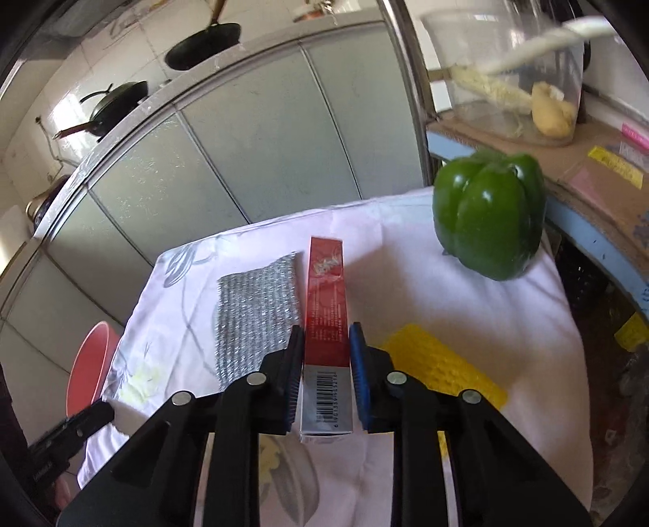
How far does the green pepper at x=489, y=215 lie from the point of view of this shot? roughly 122 millimeters
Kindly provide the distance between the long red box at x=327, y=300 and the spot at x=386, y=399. roughly 78 millimeters
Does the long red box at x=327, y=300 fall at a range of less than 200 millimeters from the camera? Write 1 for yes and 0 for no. 1
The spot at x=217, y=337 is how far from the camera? roughly 200 millimeters
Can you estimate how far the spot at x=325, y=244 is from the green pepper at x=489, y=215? roughly 114 millimeters
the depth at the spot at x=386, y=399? roughly 74 millimeters
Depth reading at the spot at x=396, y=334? roughly 142 millimeters
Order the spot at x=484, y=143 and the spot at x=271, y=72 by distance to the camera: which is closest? the spot at x=484, y=143
